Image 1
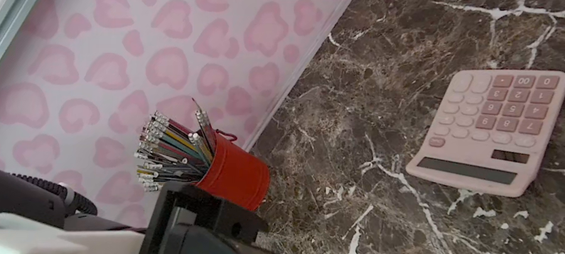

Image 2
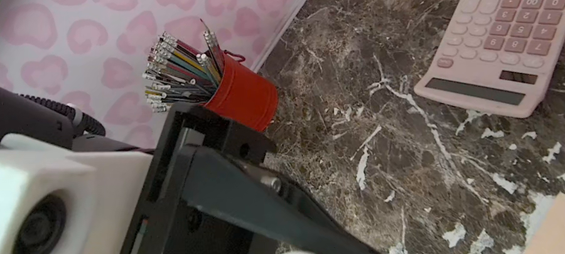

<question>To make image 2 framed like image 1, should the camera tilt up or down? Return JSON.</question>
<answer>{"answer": "up"}</answer>
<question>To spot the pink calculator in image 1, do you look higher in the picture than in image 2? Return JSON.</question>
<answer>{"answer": "no"}</answer>
